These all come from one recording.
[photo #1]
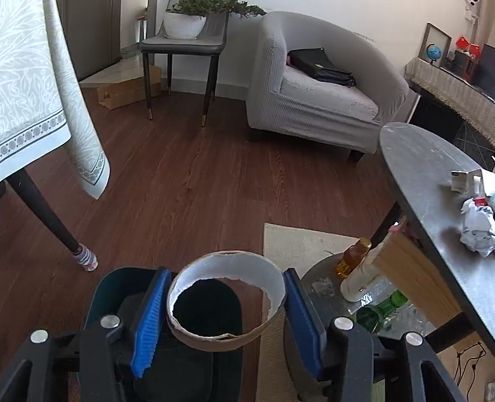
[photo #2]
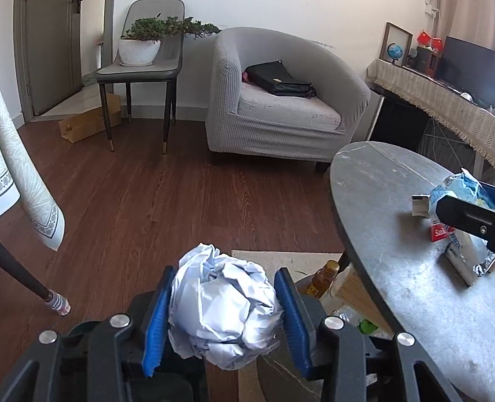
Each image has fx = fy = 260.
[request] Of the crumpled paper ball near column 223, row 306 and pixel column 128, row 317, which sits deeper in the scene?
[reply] The crumpled paper ball near column 223, row 306
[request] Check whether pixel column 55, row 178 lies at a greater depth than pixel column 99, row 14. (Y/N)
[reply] N
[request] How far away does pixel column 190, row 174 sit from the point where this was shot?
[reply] 1.156 metres
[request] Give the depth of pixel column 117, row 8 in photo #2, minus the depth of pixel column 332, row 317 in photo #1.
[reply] 0.998 metres
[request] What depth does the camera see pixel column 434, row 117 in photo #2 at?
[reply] 0.997 metres
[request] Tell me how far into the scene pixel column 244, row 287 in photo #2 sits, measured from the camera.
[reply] 0.100 metres
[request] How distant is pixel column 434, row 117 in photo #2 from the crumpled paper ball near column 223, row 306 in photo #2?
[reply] 1.407 metres
